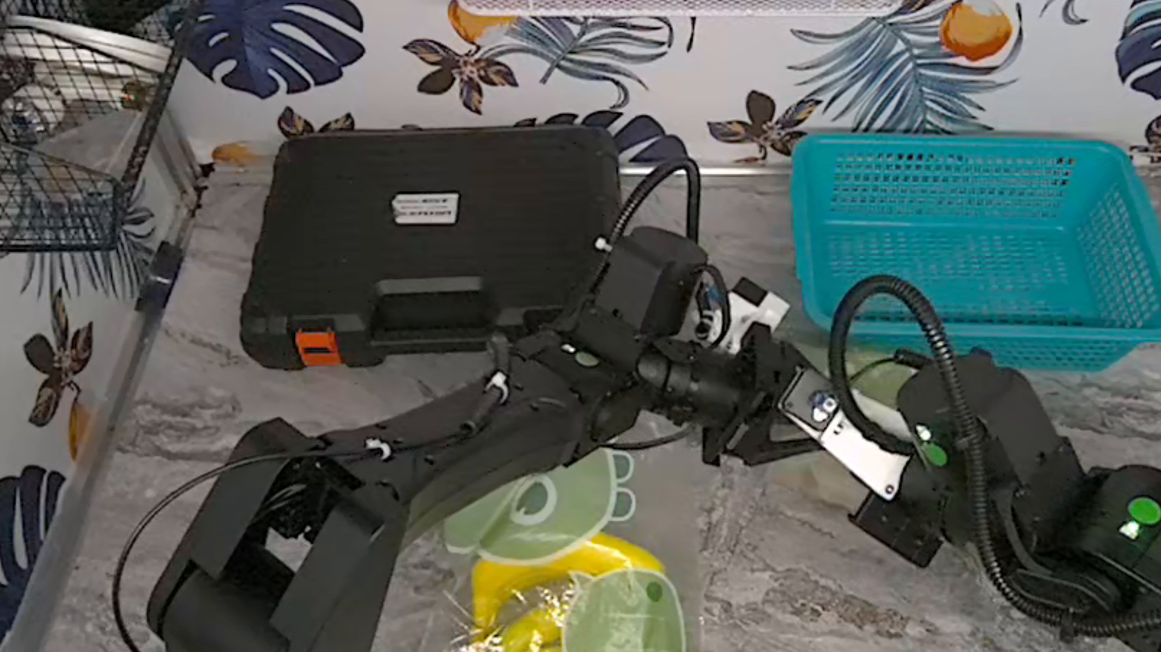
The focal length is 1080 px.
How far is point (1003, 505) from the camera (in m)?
0.551
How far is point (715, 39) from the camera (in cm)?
113.8
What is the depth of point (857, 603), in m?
0.919
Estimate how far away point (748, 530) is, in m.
0.964
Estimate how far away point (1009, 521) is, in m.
0.553
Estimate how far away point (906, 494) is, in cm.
65.5
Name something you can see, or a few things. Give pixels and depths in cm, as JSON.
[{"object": "black wire basket", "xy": [19, 89], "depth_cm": 85.2}, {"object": "yellow bananas in left bag", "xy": [519, 644], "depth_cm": 87.3}, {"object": "black plastic tool case", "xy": [396, 241], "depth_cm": 108.8}]
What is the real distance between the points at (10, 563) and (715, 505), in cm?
62.6
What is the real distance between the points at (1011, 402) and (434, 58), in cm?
81.1
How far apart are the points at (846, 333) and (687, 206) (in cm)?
24.9
